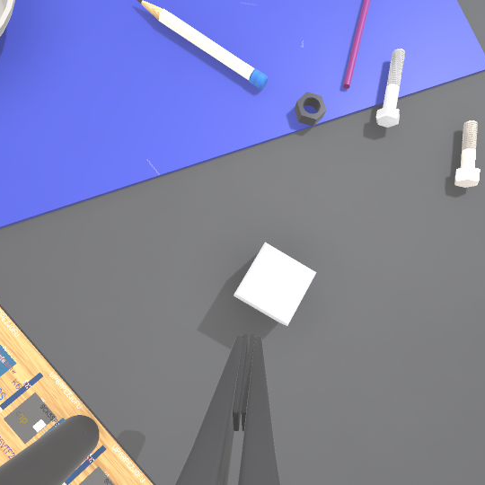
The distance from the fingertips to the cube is 6.3 cm.
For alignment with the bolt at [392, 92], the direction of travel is right.
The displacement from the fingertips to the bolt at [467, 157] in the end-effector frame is 15.2 cm right, 3.4 cm up and 15.7 cm forward.
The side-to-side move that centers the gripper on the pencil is 4.1 cm left.
